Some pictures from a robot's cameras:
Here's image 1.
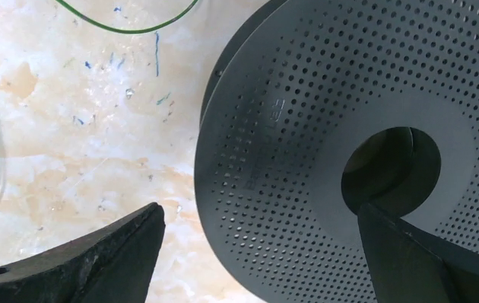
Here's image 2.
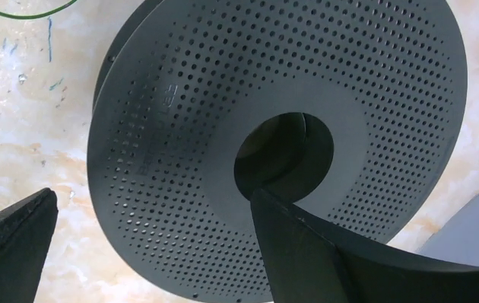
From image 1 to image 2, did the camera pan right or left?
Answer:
right
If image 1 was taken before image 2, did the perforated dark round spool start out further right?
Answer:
yes
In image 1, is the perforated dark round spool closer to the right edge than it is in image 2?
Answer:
yes
